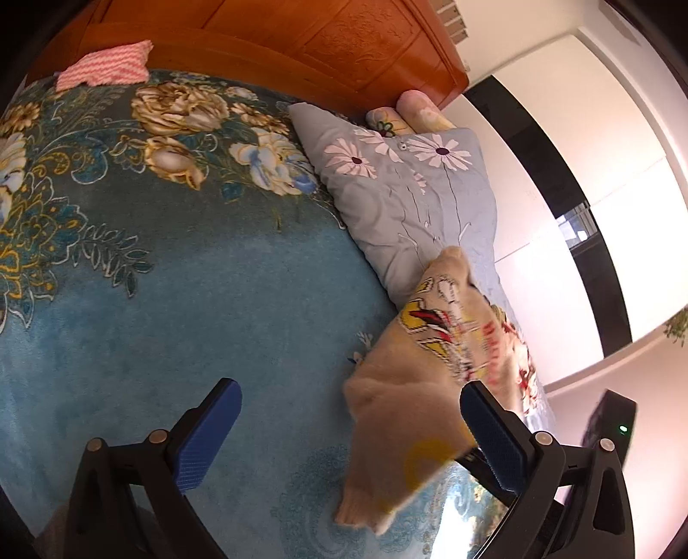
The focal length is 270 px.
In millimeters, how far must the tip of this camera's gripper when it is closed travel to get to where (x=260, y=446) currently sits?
168

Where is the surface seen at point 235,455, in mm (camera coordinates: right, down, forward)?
(-106, 144, 202)

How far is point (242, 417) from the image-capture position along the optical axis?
0.743 ft

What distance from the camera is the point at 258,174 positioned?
1.306 feet

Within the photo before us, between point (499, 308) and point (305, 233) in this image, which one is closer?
point (305, 233)

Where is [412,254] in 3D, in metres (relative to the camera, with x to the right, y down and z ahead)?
(0.132, -0.097, 0.526)

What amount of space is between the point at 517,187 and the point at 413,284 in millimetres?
1385

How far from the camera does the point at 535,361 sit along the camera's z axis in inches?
60.69

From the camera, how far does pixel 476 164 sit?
33.02 inches

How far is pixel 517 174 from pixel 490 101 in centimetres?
53.9

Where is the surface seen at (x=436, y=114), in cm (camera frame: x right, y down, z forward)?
(35.6, -75.7, 82.2)

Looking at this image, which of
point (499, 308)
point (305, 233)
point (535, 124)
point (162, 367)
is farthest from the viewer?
point (535, 124)

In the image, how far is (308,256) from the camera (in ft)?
1.307

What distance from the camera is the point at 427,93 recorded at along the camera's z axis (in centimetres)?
92.5

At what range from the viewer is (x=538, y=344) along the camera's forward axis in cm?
150.1

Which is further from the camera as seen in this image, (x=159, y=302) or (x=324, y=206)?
(x=324, y=206)

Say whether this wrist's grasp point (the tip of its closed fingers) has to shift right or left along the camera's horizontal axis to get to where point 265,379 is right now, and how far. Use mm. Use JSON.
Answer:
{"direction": "left", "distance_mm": 88}

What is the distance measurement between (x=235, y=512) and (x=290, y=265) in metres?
0.315

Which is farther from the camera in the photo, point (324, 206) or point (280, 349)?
point (324, 206)

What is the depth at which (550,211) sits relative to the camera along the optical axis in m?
1.210

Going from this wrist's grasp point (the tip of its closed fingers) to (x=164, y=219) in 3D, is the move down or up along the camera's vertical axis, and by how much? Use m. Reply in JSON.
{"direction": "up", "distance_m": 0.133}

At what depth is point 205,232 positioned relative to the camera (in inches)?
11.21

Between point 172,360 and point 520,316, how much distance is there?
6.185 ft

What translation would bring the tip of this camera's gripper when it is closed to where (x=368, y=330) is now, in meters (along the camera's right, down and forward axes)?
(0.033, 0.010, 0.292)

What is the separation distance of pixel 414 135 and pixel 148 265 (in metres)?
0.914

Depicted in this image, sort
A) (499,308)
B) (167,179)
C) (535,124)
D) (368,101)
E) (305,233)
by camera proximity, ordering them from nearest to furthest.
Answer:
(167,179) → (305,233) → (499,308) → (368,101) → (535,124)

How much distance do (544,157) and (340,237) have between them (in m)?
1.593
